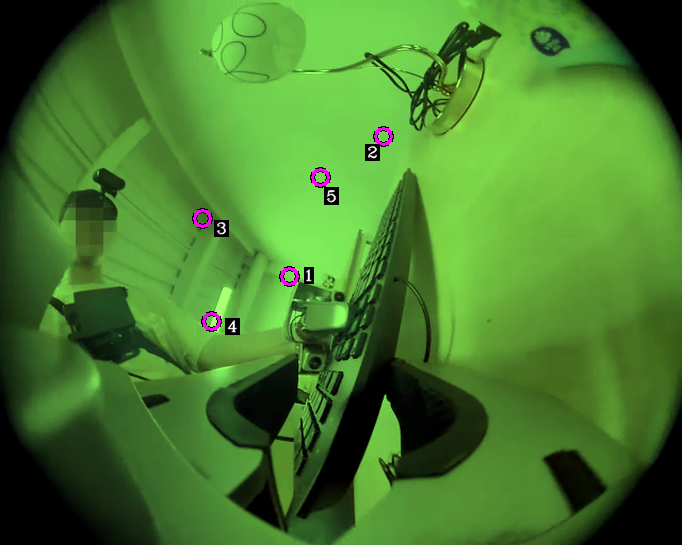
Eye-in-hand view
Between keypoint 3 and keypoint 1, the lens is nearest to keypoint 3.
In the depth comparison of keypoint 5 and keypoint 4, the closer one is keypoint 5.
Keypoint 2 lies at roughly 0.77 m from the camera.
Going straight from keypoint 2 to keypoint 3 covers 2.46 m.
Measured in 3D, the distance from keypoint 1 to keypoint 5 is 2.67 m.
